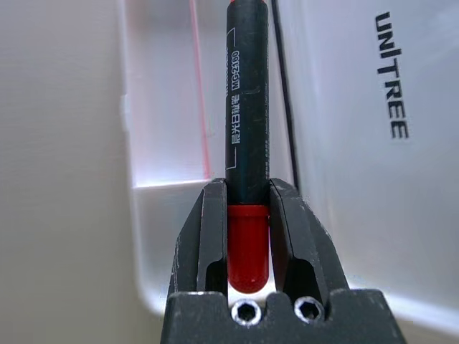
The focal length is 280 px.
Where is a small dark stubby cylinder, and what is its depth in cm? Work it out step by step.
Position in the image: (247, 111)
Endpoints: (226, 102), (268, 102)
Apparent size = 268 - 226 = 42 px
True size ≈ 1.7 cm
Depth = focal length * true size / apparent size = 280 * 1.7 / 42 = 11.3 cm
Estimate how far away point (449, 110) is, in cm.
8.7
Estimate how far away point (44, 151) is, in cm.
14.8
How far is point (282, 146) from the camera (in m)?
0.153
